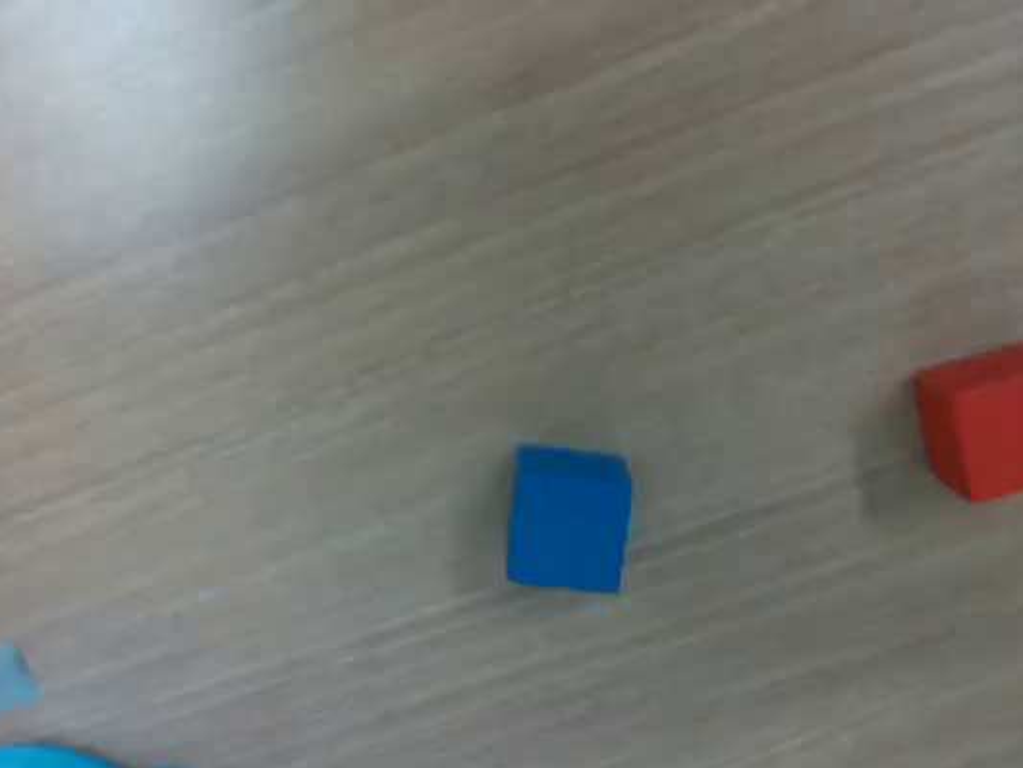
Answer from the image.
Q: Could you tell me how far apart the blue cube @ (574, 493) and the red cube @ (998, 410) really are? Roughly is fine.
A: Approx. 0.09 m
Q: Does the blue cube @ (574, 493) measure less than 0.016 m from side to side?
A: No
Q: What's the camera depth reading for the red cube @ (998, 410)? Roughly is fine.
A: Approx. 0.25 m
